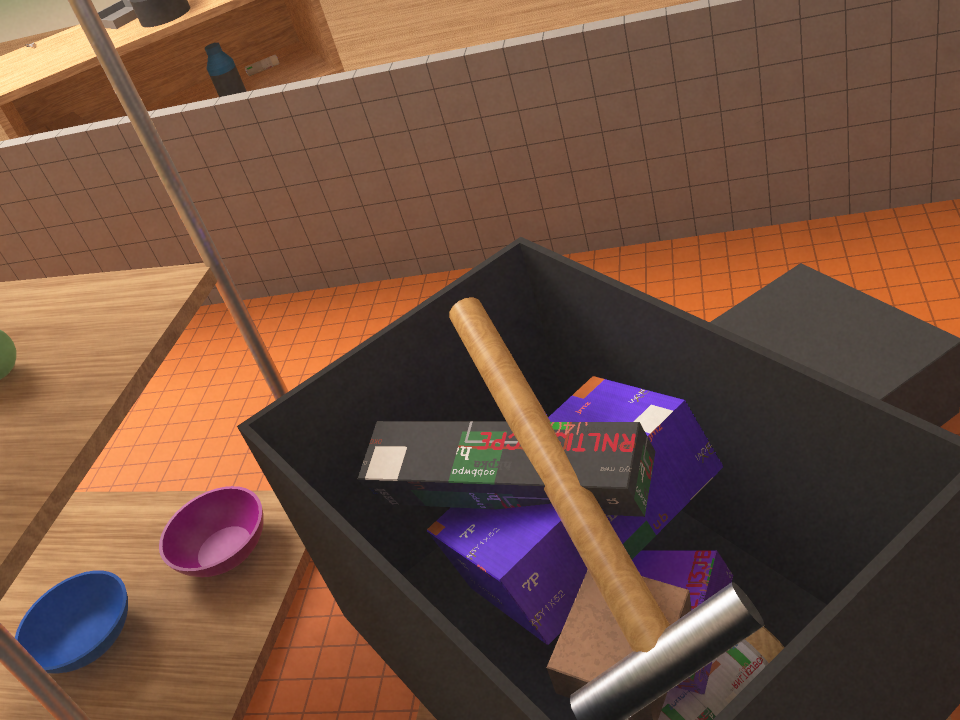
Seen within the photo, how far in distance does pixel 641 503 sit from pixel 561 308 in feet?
0.694

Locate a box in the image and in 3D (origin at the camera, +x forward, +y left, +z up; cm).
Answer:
(503, 465), at (61.7, -1.5, -6.7)

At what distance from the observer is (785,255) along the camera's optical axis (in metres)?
1.019

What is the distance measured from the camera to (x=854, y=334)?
0.787 m

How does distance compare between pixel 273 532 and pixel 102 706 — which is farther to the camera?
pixel 273 532

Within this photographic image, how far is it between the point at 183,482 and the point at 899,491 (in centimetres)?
68.9

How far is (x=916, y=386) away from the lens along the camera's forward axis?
74.5 centimetres

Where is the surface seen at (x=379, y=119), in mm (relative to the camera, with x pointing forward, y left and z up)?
(1041, 107, 256)

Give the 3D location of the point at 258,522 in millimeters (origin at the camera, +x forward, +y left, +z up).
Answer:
(844, 191, -140)

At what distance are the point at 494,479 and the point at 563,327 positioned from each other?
0.653ft

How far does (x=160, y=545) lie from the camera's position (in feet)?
2.799

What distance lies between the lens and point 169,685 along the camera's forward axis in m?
0.776

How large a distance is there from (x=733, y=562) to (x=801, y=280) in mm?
266

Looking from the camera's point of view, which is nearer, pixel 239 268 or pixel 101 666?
pixel 101 666

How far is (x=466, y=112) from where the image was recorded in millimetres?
1023

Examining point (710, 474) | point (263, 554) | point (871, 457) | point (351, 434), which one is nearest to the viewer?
point (871, 457)

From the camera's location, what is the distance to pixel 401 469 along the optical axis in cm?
64.8

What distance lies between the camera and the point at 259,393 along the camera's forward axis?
106.8 centimetres

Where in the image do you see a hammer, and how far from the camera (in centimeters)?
(604, 552), 55.6 centimeters
